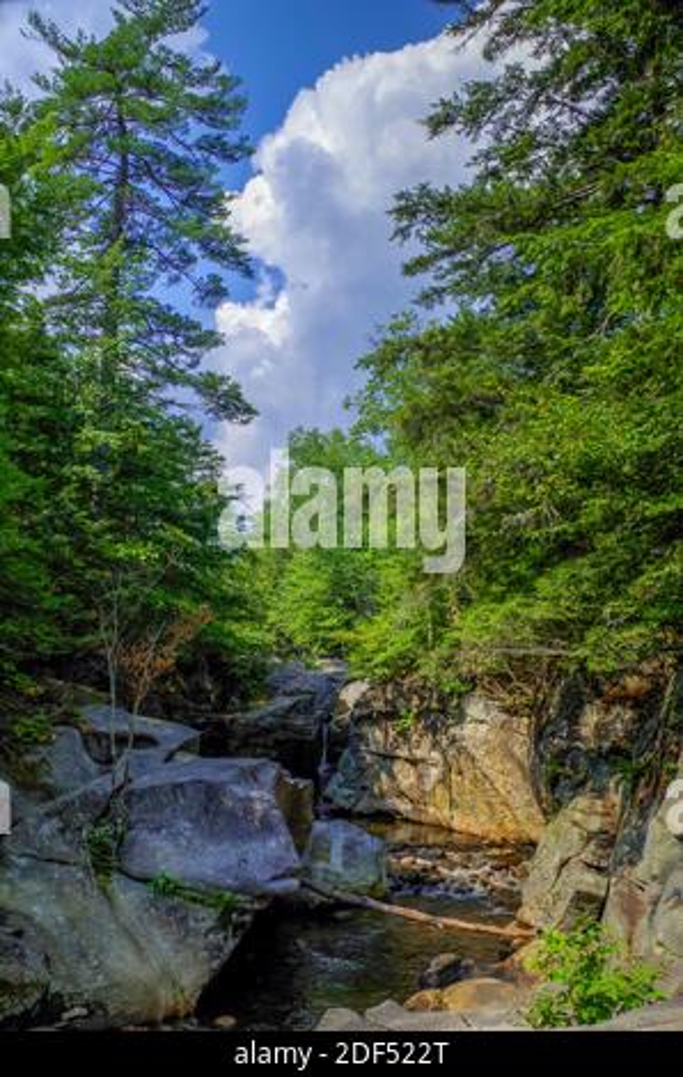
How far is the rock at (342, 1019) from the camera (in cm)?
517.6
